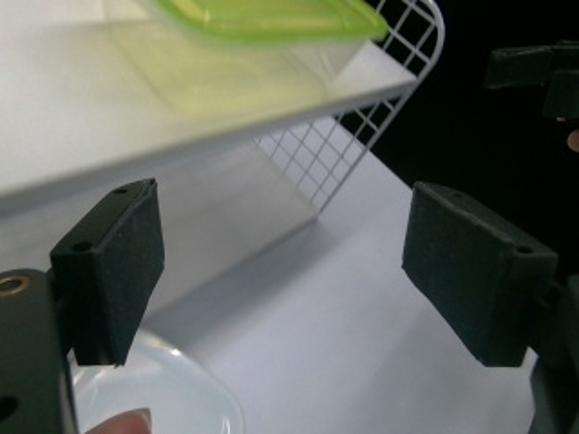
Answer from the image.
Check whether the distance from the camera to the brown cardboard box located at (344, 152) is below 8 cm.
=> no brown cardboard box in view
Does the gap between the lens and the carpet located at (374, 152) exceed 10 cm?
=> no carpet in view
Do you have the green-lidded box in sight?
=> yes
